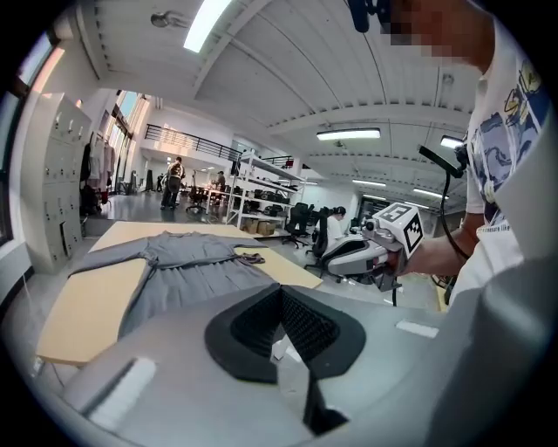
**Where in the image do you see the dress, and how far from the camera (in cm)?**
188,266, 47 cm

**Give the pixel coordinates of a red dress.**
no red dress visible

